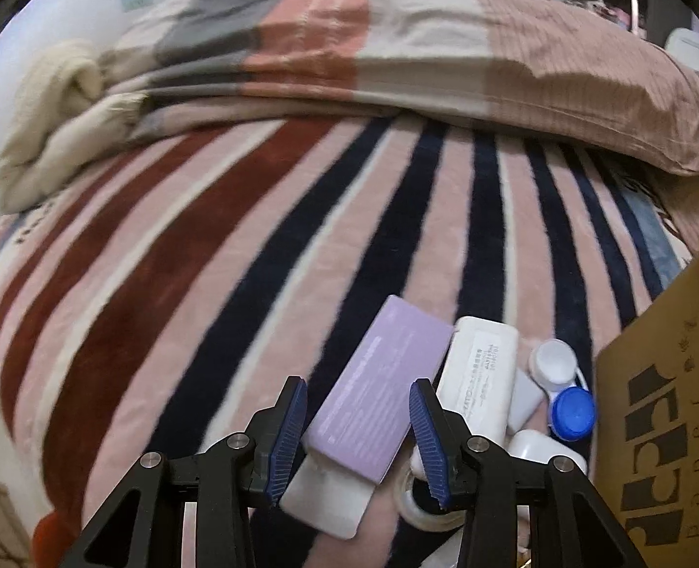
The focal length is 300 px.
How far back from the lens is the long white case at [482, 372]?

It's about 117 mm away.

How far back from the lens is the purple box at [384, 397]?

It's about 116 mm away.

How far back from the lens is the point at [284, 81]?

It's about 326 mm away.

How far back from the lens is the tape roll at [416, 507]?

It's about 100 mm away.

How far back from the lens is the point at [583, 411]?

It's about 113 mm away.

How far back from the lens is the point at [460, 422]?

It's about 83 mm away.

